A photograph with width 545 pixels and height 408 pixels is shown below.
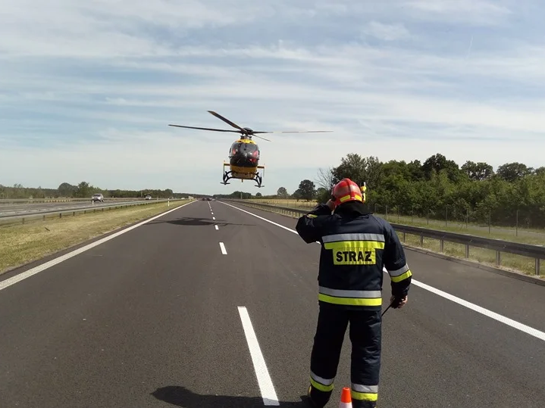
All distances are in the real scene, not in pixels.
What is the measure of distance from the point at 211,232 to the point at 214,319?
55.0ft

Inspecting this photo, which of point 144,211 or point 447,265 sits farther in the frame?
point 144,211

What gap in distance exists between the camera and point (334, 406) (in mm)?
4375

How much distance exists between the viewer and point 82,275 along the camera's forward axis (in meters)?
10.7

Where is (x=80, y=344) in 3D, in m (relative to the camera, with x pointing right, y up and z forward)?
(-2.22, -1.63, 5.84)

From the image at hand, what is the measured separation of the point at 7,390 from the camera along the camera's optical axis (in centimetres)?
443

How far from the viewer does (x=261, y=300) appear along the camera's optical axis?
8.58 meters

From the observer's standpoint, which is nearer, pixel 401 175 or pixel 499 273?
pixel 499 273

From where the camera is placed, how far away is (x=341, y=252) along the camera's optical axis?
13.7ft

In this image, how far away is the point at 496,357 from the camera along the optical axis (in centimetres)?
575

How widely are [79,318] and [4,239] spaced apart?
43.5 ft

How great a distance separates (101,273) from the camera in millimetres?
11057

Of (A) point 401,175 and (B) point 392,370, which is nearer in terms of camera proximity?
(B) point 392,370

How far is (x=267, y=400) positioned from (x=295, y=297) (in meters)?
4.62

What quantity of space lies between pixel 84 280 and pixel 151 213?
35.0 m

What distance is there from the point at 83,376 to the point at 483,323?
5401 mm

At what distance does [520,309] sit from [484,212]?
32.1 metres

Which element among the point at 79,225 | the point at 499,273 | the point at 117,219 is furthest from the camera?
the point at 117,219

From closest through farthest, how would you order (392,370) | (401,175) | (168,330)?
(392,370)
(168,330)
(401,175)

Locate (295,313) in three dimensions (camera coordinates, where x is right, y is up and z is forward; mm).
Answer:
(337, -1645, 7671)

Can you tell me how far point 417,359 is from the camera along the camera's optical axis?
562cm

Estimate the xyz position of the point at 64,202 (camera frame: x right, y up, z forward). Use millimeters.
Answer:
(-30119, 214, 72941)

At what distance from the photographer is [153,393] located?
14.6 ft
